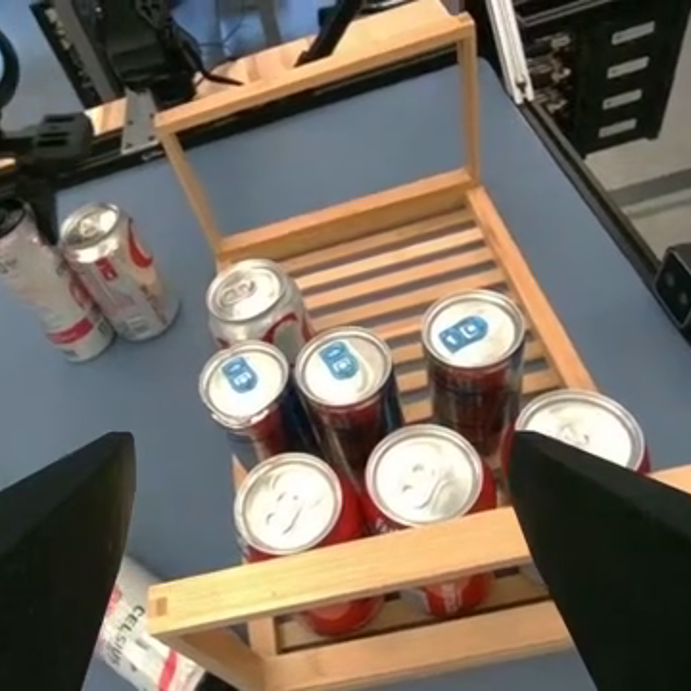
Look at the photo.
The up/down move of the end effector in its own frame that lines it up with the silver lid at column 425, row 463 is 4 in down.
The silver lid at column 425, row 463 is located 8 in from the end effector's fingertips.
